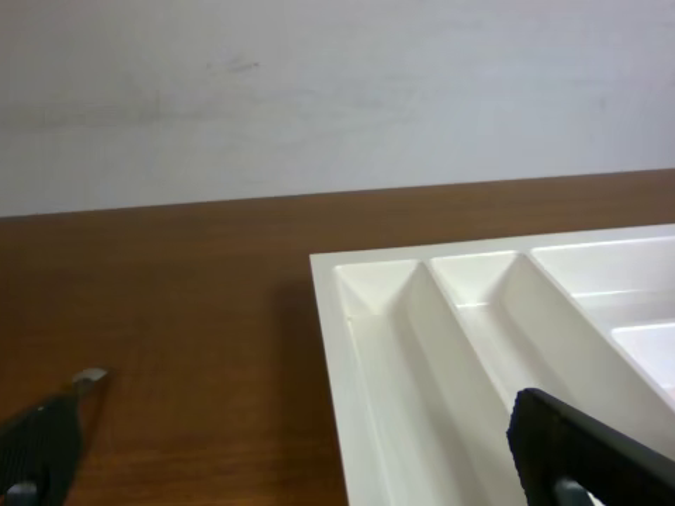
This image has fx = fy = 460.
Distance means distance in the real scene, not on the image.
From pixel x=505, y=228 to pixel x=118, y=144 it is 469 mm.
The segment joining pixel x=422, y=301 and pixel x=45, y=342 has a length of 313 mm.
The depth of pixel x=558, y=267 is 397 mm.
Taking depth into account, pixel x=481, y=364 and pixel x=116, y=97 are 493 mm apart.
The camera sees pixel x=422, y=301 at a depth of 374 mm.
